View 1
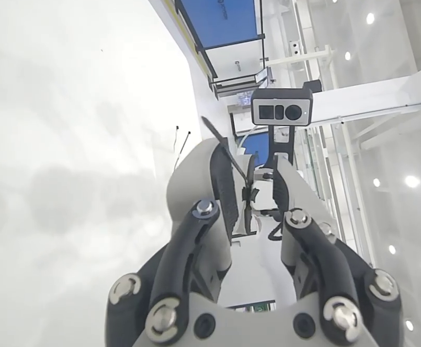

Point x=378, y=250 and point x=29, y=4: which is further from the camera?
point x=378, y=250
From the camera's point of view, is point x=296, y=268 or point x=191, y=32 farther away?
point x=191, y=32
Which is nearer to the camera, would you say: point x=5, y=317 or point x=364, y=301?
point x=364, y=301
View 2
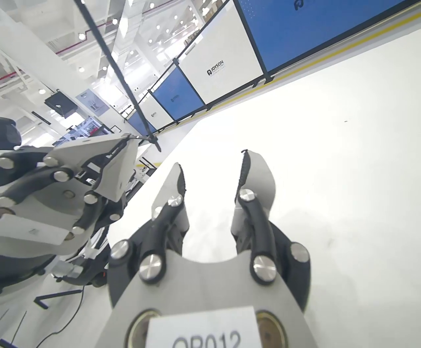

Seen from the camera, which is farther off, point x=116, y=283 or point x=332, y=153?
point x=332, y=153
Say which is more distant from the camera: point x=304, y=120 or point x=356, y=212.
point x=304, y=120
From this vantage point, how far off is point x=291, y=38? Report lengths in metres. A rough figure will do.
1.74m
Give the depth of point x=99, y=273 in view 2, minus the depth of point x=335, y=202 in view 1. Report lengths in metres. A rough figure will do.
-3.36m
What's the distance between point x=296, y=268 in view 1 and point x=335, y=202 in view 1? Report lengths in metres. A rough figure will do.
5.38m
